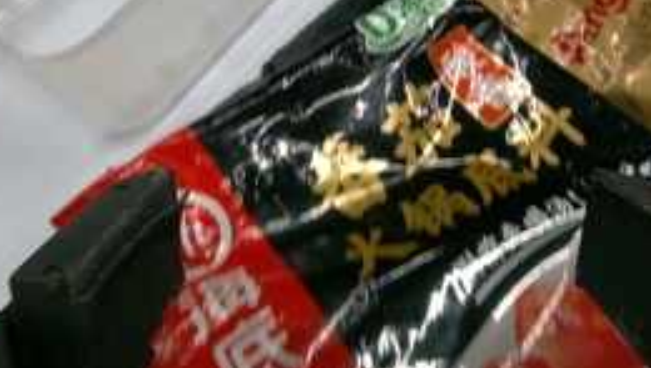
Looking at this photo, what's the depth of the spot at pixel (x=441, y=41)?
Looks like 6 inches.
which one closer to camera, the black-and-red packet at (x=391, y=204) or the spot at pixel (x=101, y=204)?
The spot at pixel (x=101, y=204).
Depth reading at the spot at pixel (x=394, y=216)?
Around 6 inches.
